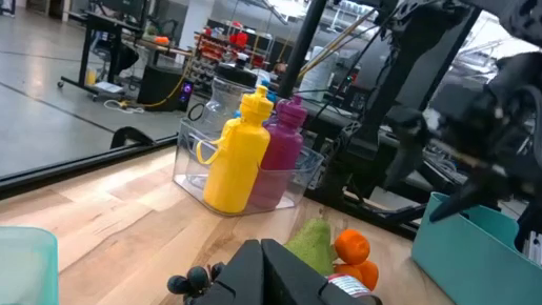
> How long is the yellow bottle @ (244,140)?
0.196 m.
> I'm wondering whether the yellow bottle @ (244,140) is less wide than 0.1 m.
Yes.
